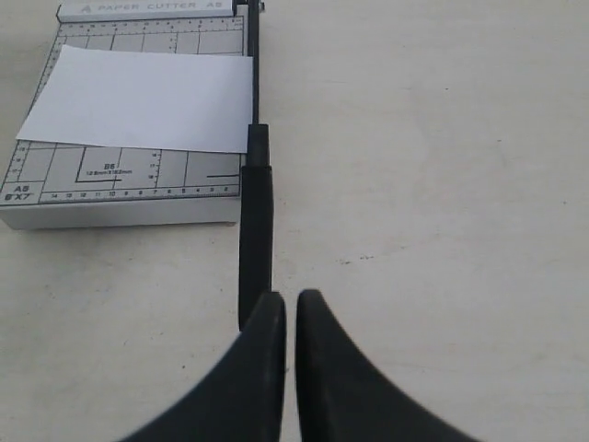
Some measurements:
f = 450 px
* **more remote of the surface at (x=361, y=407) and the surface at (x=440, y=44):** the surface at (x=440, y=44)
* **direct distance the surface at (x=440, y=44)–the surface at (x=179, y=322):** 362 mm
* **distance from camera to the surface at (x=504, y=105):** 413 mm
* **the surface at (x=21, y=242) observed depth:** 346 mm
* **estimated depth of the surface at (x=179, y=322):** 311 mm
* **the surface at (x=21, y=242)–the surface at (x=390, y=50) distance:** 371 mm
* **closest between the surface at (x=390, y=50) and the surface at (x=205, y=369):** the surface at (x=205, y=369)
